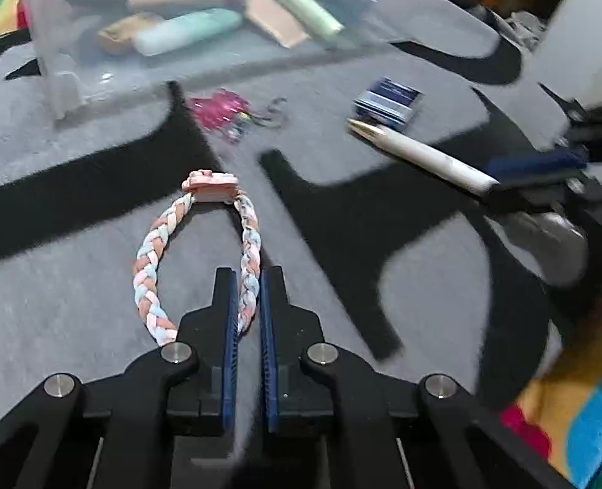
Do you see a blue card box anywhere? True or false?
true
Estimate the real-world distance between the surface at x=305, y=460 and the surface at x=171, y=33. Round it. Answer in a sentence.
I'd say 0.19 m.
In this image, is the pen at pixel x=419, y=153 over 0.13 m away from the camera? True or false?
true
